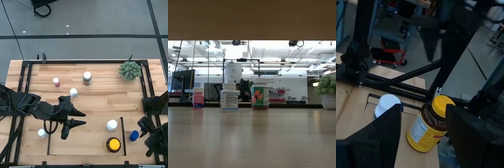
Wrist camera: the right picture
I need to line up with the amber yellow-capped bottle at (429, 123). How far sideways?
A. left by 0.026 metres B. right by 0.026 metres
B.
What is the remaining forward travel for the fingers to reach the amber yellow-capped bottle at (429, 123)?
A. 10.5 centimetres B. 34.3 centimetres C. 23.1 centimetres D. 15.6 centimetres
D.
